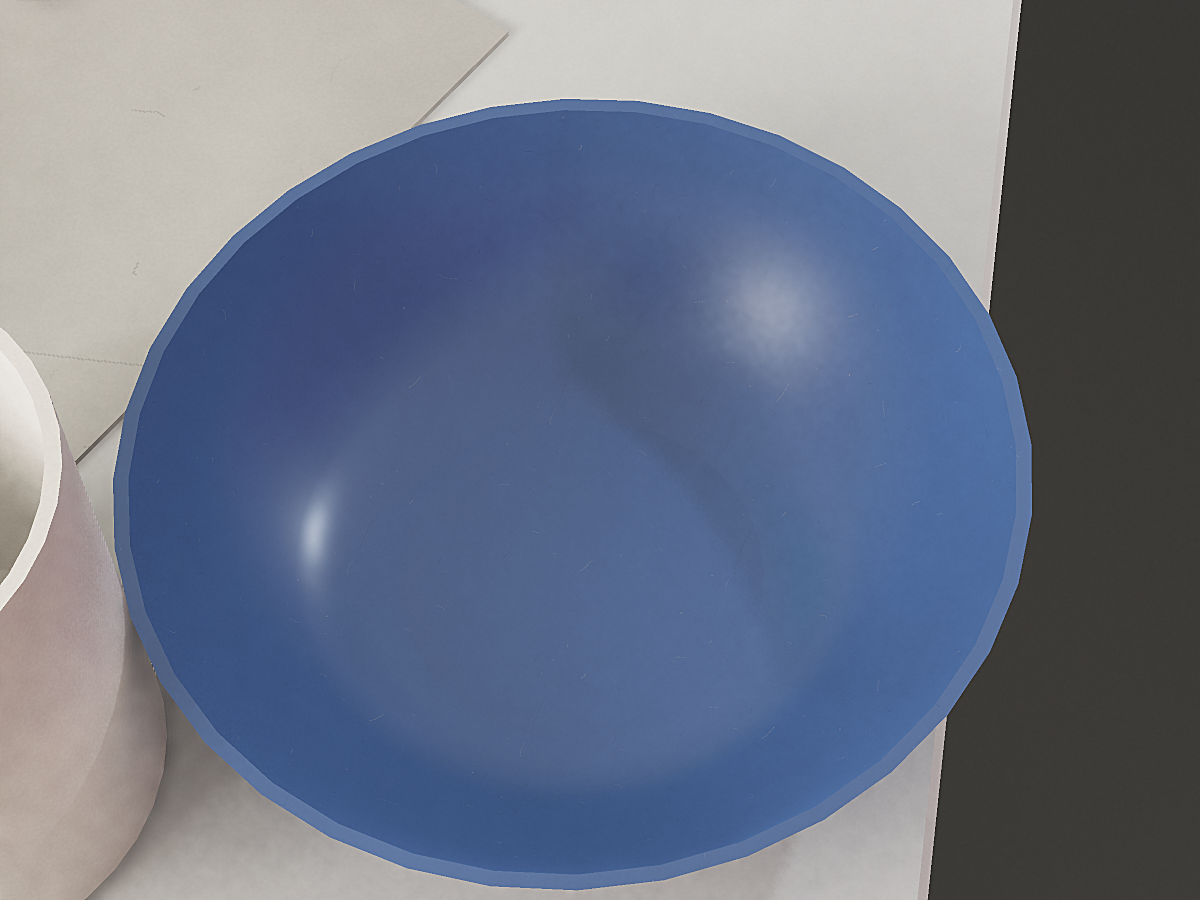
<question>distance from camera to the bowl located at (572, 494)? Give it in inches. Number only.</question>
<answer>24.0</answer>
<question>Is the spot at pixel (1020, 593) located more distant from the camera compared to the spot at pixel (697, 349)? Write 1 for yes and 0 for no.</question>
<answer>1</answer>
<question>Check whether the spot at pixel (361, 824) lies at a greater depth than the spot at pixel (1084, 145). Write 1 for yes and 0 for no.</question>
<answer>0</answer>
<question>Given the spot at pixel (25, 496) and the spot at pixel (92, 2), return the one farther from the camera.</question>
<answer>spot at pixel (92, 2)</answer>
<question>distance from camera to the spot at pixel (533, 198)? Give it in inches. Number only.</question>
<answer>24.3</answer>
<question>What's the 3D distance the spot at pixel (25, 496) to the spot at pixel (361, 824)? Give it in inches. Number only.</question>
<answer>3.8</answer>
